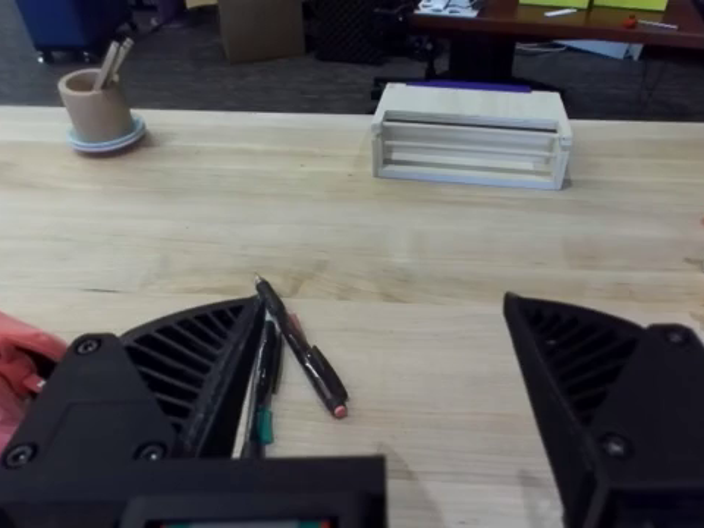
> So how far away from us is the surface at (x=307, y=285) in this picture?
The surface at (x=307, y=285) sits about 41.4 cm away.
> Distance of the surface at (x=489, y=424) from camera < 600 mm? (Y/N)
Y
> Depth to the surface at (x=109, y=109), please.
About 56.1 cm.
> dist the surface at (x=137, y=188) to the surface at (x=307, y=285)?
Somewhere around 22.5 cm.
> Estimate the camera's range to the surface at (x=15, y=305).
The surface at (x=15, y=305) sits about 41.0 cm away.
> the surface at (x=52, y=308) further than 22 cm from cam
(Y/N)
Y
